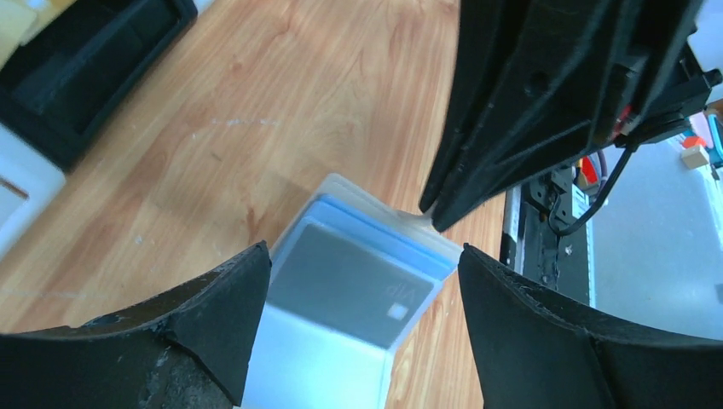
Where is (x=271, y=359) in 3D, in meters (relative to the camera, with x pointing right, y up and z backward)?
(-0.051, -0.080, -0.195)

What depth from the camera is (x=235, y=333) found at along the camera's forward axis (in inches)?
4.26

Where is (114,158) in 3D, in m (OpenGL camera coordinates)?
(-0.134, 0.026, -0.194)

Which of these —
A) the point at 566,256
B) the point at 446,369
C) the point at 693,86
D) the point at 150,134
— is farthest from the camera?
the point at 566,256

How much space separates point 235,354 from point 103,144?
0.152m

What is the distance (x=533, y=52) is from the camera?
0.390 ft

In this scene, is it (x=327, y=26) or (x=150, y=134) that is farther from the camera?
(x=327, y=26)

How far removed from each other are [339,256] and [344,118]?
0.131m

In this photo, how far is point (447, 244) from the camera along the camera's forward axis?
0.680 ft

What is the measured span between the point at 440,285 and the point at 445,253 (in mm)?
21

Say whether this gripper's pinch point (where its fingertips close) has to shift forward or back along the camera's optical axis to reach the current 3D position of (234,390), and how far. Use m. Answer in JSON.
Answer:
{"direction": "back", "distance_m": 0.041}

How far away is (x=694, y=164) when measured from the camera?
678 mm

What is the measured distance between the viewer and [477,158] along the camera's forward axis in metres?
0.149

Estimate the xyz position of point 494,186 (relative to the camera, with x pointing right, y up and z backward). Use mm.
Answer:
(60, 10, -174)

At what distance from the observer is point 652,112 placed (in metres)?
0.313

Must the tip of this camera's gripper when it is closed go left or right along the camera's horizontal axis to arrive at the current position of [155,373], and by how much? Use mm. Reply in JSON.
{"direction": "left", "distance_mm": 38}

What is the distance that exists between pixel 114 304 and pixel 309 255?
0.311 feet

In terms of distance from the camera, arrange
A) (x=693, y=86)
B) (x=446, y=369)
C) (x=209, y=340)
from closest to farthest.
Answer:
(x=209, y=340) < (x=446, y=369) < (x=693, y=86)

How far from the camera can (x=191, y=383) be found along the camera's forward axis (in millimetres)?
81

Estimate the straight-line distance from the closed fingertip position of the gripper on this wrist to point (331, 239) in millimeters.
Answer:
46

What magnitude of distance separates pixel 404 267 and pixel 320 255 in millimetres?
47

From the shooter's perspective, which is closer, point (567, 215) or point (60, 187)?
point (60, 187)

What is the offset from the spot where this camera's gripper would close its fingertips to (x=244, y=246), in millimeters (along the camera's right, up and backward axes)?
(-71, -5, -65)

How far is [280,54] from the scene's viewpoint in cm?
27.4

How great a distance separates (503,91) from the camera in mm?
132

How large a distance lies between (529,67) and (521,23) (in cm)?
1.5

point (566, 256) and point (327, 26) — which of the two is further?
point (566, 256)
